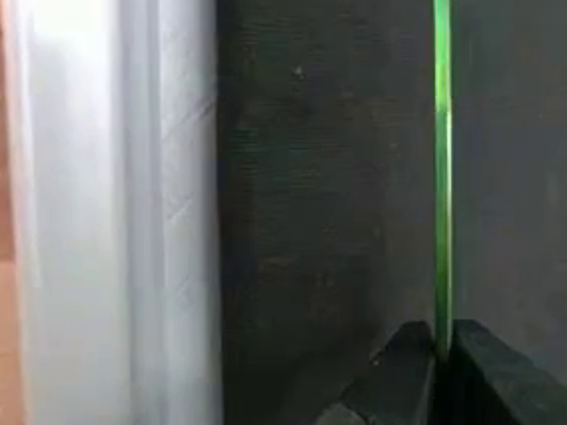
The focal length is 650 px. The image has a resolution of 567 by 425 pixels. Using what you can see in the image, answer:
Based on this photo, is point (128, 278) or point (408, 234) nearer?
point (128, 278)

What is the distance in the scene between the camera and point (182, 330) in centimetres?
9.2

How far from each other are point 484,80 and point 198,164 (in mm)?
61

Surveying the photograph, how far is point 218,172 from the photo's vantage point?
0.306 feet

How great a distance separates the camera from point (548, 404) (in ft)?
0.229

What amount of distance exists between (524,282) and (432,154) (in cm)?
4.0

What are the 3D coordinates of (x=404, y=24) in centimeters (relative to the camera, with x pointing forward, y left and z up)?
(10.9, -2.1, 3.2)

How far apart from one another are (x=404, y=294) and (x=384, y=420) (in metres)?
0.048

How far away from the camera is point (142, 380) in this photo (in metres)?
0.087

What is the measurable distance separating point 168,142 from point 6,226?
22 millimetres

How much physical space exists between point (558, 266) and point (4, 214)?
0.112 metres

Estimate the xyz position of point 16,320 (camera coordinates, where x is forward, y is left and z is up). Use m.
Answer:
(0.086, 0.033, -0.014)

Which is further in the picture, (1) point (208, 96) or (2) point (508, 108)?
(2) point (508, 108)

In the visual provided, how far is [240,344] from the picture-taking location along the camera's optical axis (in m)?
0.097

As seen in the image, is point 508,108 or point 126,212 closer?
point 126,212

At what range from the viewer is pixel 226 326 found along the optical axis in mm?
95

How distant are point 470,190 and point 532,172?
0.020 meters

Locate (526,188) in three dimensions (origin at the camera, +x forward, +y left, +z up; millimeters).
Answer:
(131, -51, 5)

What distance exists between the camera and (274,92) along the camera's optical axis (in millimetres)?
97

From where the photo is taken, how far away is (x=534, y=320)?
13.7cm

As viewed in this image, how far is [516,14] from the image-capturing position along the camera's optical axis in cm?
12.4
